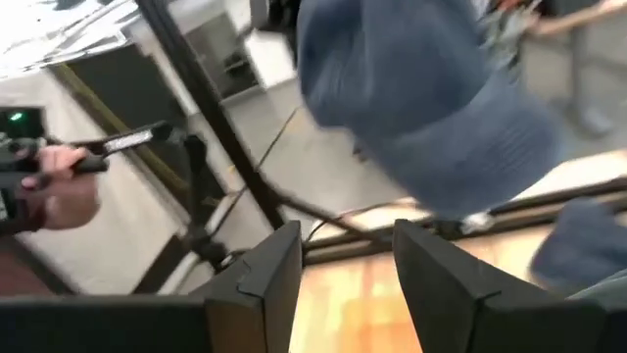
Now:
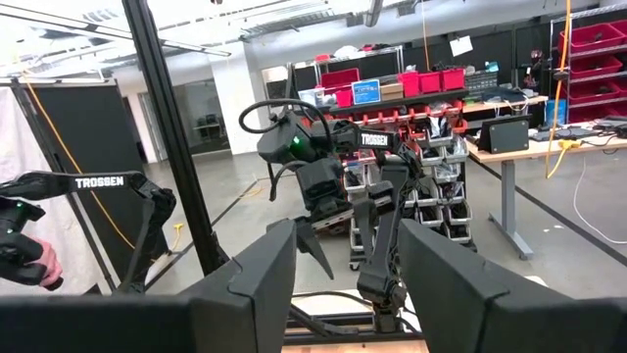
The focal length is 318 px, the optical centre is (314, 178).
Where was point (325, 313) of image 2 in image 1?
[383, 224]
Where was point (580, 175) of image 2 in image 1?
out of view
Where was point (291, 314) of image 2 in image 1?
[349, 229]
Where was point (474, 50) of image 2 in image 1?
out of view
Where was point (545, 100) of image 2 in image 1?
out of view
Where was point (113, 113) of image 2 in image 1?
[142, 72]
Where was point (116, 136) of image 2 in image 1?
[152, 95]
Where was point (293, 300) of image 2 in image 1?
[350, 217]
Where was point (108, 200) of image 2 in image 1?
[164, 156]
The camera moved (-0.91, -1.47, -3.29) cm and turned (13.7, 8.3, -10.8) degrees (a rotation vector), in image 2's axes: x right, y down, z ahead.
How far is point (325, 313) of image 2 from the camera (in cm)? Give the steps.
Same point in image 1: (383, 224)
Lens distortion: small
Without the rotation = (383, 224) rotated by (-13.7, -8.3, 10.8) degrees = (321, 313)
Shift in x = 321 - 325 = -4 px, too small to triangulate
Depth by eye: about 79.7 cm
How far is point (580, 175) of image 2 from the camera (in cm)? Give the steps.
Same point in image 1: out of view, so can't triangulate
Depth by eye: about 338.4 cm
